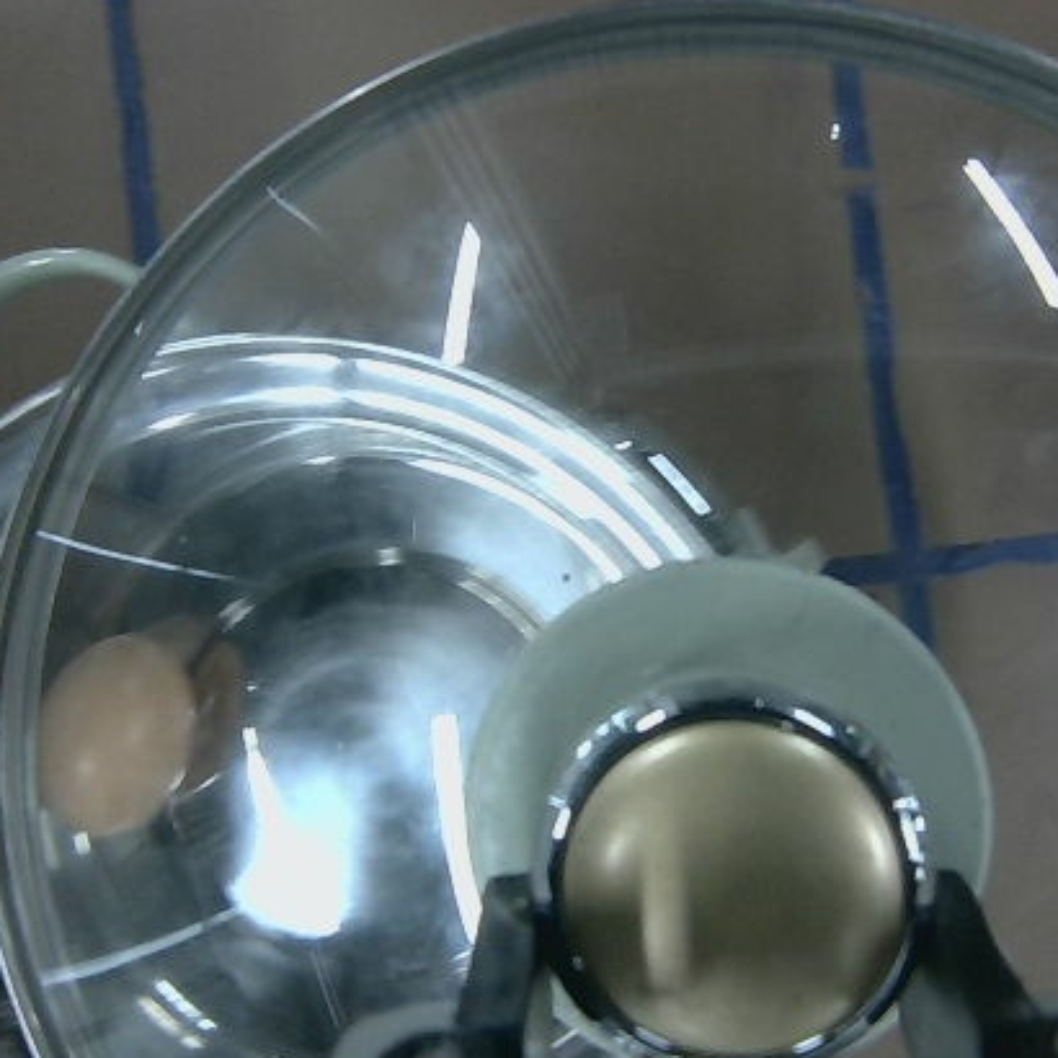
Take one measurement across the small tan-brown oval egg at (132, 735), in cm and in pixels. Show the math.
Real span ≈ 2.8 cm
Edge pixels: (42, 735), (192, 735)
Span in the image = 192 - 42 = 150 px
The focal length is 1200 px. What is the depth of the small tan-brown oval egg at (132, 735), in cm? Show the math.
Distance from the camera = focal length × real span / span in the image = 1200 × 2.8 / 150 = 22.4 cm
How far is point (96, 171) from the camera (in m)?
0.406
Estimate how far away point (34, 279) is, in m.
0.291
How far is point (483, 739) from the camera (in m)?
0.167
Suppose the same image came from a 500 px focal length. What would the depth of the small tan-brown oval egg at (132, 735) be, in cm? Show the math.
Distance from the camera = focal length × real span / span in the image = 500 × 2.8 / 150 = 9.3 cm
